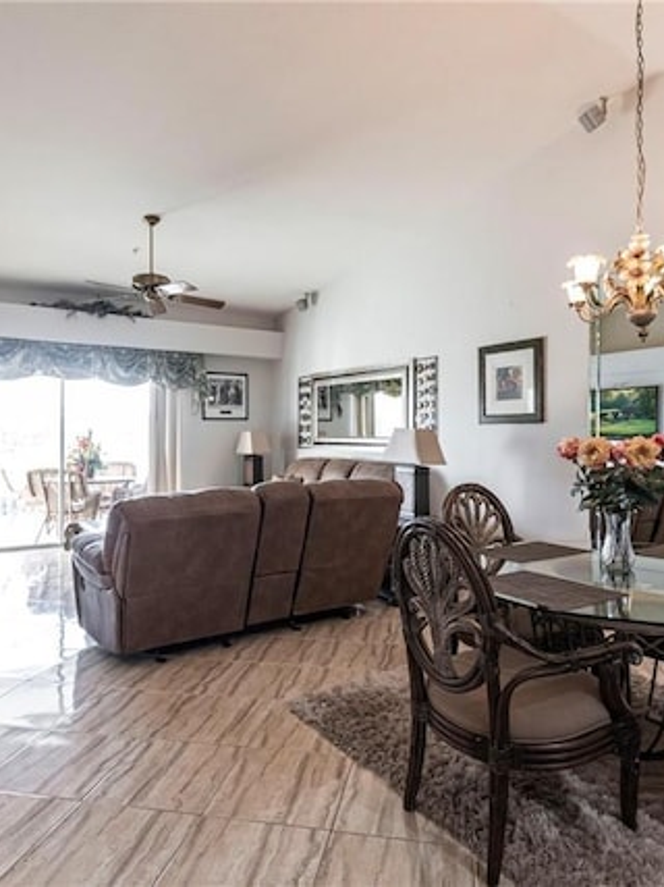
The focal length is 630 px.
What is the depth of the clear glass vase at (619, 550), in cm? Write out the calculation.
Endpoints: (615, 511), (617, 581)
Physical size ≈ 26.8 cm
Size in the image = √((617 − 615)² + (581 − 511)²) = 70 px
Distance = focal length × physical size ÷ size in the image = 630 × 26.8 ÷ 70 = 241.2 cm
